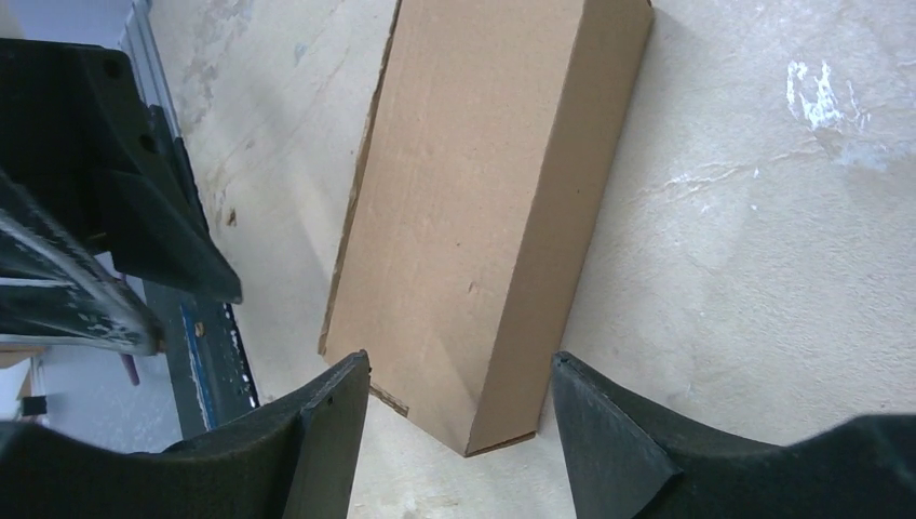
- The box near 510,75: left or right of the hand?
= right
- How far away from the viewer does the box near 510,75 sit? Give it in cm.
= 16.5
